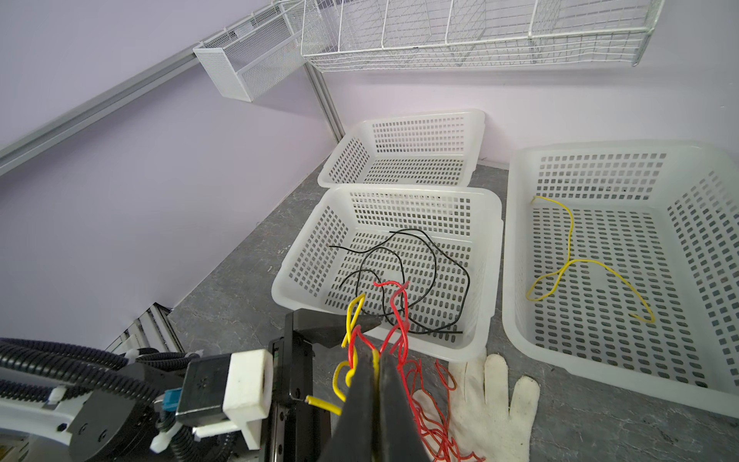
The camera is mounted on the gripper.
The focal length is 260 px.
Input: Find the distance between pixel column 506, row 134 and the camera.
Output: 58.7 cm
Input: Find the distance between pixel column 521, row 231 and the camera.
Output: 42.9 cm
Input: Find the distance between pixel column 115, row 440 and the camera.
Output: 17.4 cm
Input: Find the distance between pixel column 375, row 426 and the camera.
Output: 6.8 cm
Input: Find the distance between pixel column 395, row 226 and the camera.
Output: 55.7 cm
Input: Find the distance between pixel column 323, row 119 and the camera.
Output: 89.8 cm
